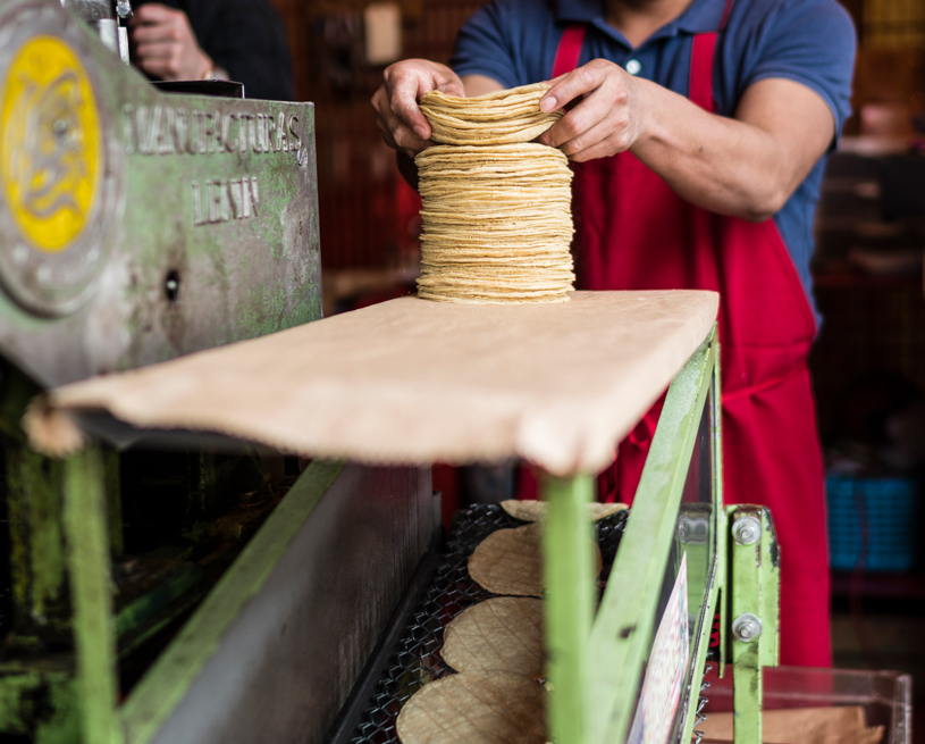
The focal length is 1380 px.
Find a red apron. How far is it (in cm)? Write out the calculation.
Pixel: (748, 339)
Opposite edges: (580, 30), (830, 661)
Size in the image = √((830 - 580)² + (661 - 30)²) = 679 px
Physical size ≈ 77.2 cm
Depth = focal length × physical size / size in the image = 1380 × 77.2 / 679 = 156.9 cm
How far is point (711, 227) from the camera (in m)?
1.545
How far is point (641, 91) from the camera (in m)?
1.222
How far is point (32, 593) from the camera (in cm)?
89.6
